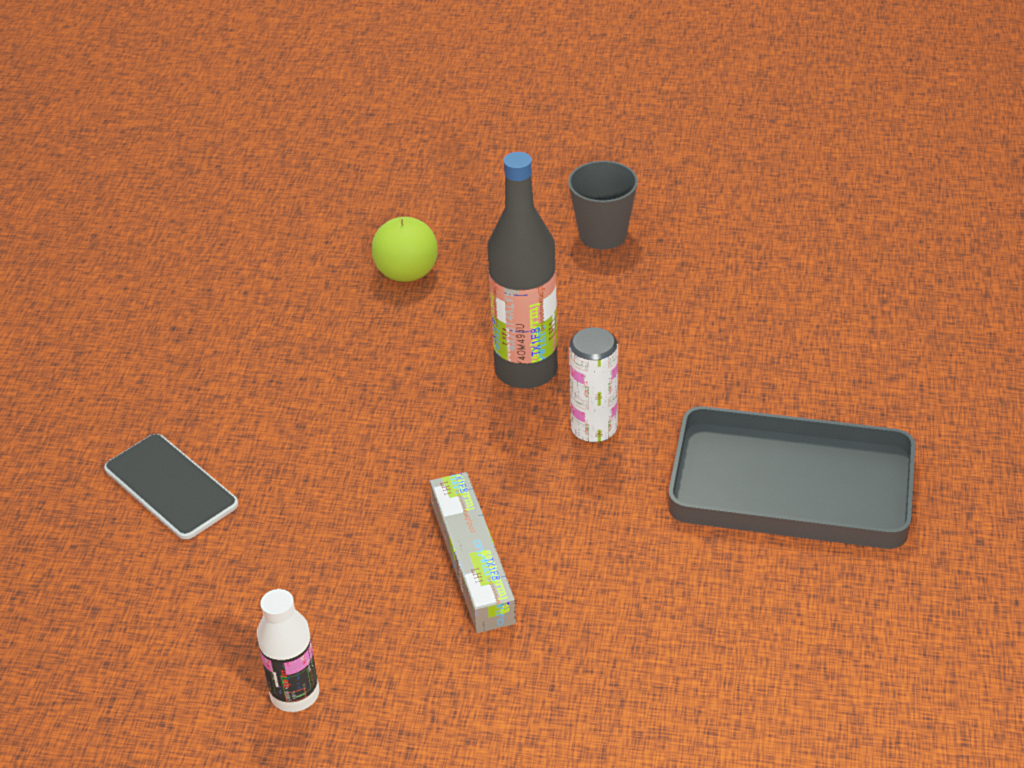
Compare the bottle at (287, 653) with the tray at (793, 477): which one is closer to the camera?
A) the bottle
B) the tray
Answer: A)
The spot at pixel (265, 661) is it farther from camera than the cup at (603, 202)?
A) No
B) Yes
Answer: A)
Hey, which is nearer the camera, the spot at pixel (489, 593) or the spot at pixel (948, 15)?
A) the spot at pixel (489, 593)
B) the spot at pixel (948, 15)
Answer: A)
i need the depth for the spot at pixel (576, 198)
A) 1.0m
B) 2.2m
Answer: B)
